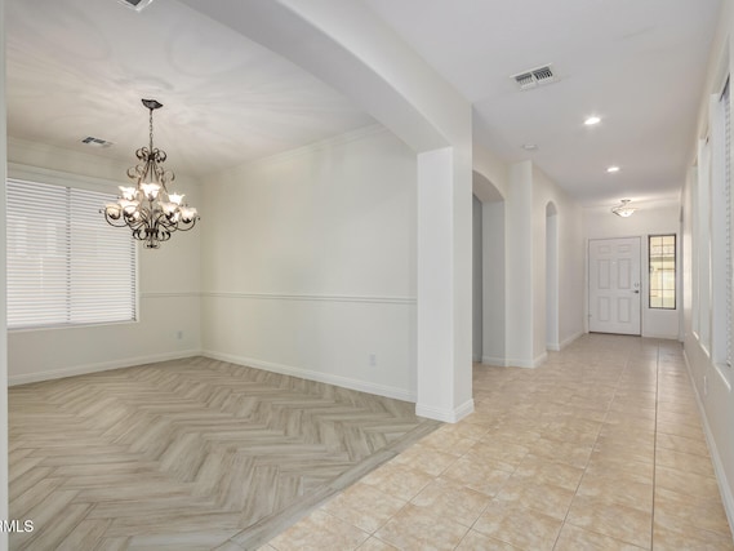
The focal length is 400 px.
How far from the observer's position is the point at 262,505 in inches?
85.5

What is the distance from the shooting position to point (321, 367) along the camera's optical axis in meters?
4.74

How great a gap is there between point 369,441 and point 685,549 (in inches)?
72.3

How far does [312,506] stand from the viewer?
2.15 m

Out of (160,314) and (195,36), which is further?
(160,314)

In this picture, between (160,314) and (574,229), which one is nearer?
(160,314)

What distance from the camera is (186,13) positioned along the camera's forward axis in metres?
2.42

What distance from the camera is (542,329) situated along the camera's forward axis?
5.90m

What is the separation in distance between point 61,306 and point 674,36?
6587 mm

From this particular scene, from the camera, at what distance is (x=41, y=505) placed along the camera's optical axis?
7.05 ft

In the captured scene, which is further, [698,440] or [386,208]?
[386,208]

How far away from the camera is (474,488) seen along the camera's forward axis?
7.67ft

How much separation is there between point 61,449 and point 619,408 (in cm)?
465

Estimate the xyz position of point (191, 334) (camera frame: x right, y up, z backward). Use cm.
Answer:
(-276, -93, -624)

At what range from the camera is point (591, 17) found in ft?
8.24

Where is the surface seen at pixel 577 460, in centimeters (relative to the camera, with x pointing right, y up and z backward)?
(139, -122, -272)

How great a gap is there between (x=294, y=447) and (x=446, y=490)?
1157 millimetres

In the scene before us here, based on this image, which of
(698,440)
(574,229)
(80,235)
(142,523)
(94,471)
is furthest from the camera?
(574,229)

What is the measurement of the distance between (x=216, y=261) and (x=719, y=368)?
5.78m

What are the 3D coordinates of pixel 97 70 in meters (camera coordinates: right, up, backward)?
(-2.09, 1.59, -3.05)

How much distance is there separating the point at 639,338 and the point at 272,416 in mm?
7664

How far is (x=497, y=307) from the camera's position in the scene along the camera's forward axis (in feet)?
18.4

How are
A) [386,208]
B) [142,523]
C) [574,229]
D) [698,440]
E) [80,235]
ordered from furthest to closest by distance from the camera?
[574,229]
[80,235]
[386,208]
[698,440]
[142,523]
